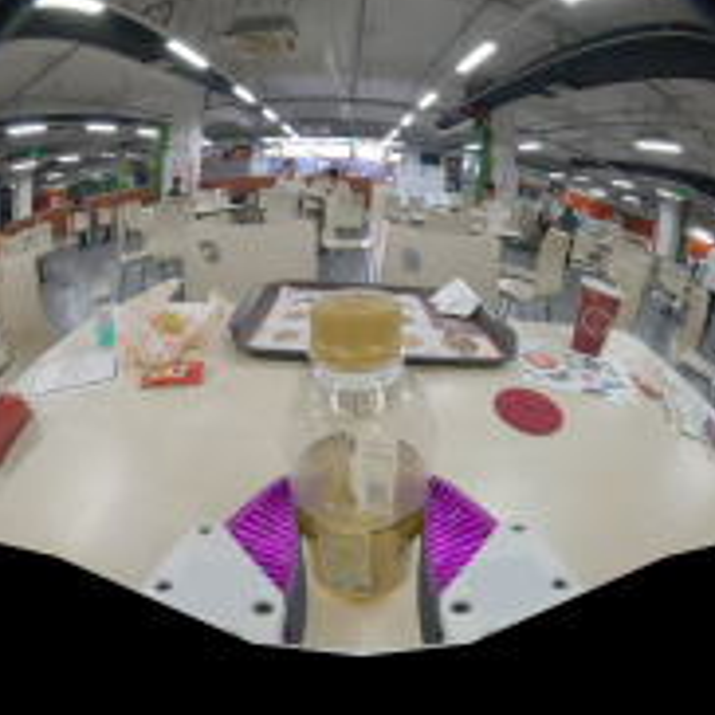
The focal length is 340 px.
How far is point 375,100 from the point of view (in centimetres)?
548.7

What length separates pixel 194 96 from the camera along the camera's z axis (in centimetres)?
450.7

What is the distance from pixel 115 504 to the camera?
0.202 meters

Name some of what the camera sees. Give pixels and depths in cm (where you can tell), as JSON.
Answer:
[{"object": "red round coaster", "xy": [528, 410], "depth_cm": 36.3}, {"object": "clear bottle", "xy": [359, 457]}, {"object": "dark tray", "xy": [296, 324], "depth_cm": 52.3}]

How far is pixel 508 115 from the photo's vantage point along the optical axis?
4.977 m

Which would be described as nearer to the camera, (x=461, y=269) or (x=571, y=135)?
(x=461, y=269)

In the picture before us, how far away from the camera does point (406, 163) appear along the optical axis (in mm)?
6675

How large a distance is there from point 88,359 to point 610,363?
0.847 m

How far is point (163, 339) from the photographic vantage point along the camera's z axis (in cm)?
38.5

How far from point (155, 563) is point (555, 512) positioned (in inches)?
12.26

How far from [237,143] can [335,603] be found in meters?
8.119

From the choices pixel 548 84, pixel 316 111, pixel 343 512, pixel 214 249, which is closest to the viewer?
pixel 343 512

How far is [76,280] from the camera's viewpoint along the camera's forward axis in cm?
314.7

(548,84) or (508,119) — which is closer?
(548,84)

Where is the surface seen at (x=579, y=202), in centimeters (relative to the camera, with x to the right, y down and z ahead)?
(516.2, -355.8, 611.0)

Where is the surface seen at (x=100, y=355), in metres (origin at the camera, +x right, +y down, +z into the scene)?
(-0.374, 0.002, 0.393)

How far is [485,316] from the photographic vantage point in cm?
56.7

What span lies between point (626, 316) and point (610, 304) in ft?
4.038
